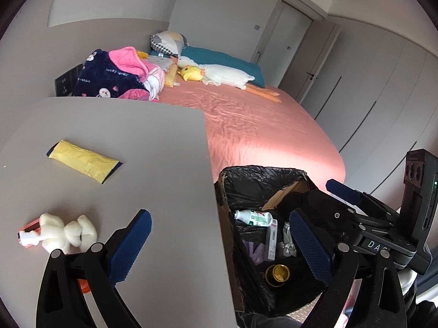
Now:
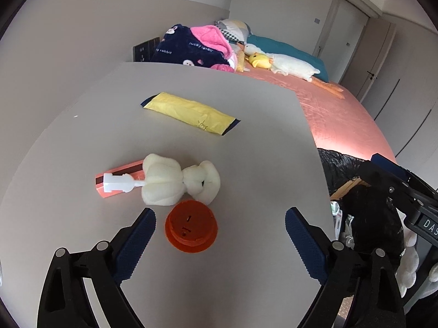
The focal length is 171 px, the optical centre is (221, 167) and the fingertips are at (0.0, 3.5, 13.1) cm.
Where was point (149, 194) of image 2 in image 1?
[46, 247]
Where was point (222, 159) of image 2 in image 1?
[104, 207]
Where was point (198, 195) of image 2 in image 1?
[80, 245]
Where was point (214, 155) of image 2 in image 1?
[97, 204]
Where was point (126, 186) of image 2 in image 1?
[34, 240]
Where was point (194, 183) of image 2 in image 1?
[72, 238]
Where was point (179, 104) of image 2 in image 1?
[70, 154]
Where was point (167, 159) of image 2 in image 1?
[53, 218]
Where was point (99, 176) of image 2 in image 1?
[18, 232]
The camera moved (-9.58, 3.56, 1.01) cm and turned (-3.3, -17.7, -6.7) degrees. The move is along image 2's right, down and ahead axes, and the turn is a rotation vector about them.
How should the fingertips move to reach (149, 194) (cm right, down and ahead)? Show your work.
Same point in image 1: (46, 247)
Lens distortion: too large to triangulate
Estimated depth ≈ 13.8 cm
Right of the camera ≈ -6.2 cm
Down from the camera ≈ 2.3 cm
From the fingertips = (right, down, depth) − fingertips = (-6.2, 2.3, 13.8) − (0.0, 3.5, 13.1) = (-6.2, -1.2, 0.7) cm
Is that point where the fingertips would close? no
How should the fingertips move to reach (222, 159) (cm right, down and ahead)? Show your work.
Same point in image 1: (104, 207)
Lens distortion: too large to triangulate
Estimated depth ≈ 20.6 cm
Right of the camera = (x − centre x) × depth ÷ focal length = (222 − 221) × 20.6 ÷ 171 = 0.1 cm
Down from the camera = (y − centre y) × depth ÷ focal length = (159 − 167) × 20.6 ÷ 171 = -1.0 cm
From the fingertips = (right, down, depth) − fingertips = (0.1, -1.0, 20.6) − (0.0, 3.5, 13.1) = (0.1, -4.5, 7.5) cm
Is that point where the fingertips would close? no
